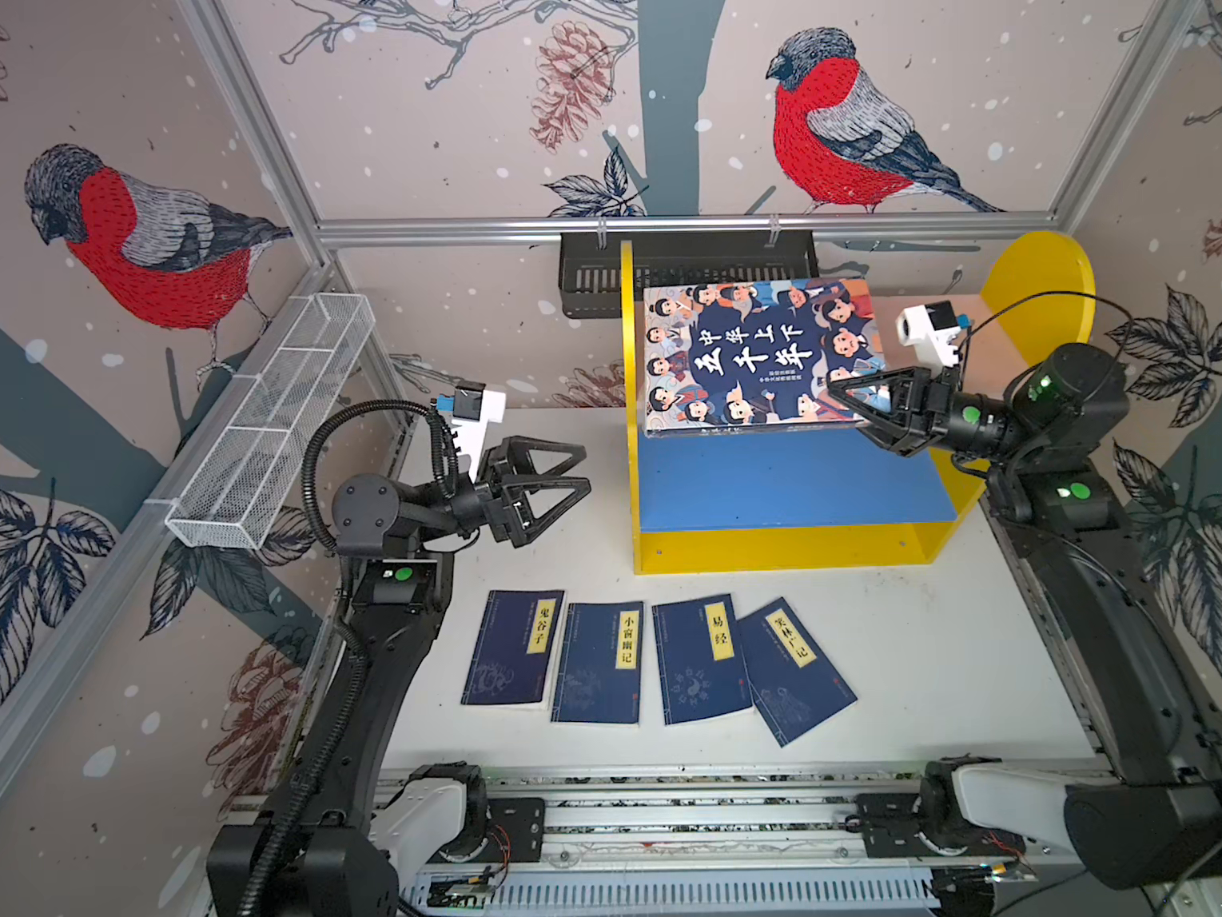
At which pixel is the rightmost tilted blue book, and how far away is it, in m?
(790, 677), 0.858 m
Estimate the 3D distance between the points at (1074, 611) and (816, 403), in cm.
26.9
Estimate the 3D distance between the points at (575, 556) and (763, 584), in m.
0.325
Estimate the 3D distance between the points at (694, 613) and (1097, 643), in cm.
56.3
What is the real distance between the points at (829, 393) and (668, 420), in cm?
15.8
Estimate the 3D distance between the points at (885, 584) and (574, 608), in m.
0.519
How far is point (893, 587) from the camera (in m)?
0.970
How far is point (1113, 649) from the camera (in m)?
0.431
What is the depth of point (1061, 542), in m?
0.468
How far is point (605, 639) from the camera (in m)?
0.898
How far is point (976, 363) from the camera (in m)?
0.594
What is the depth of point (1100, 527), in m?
0.471
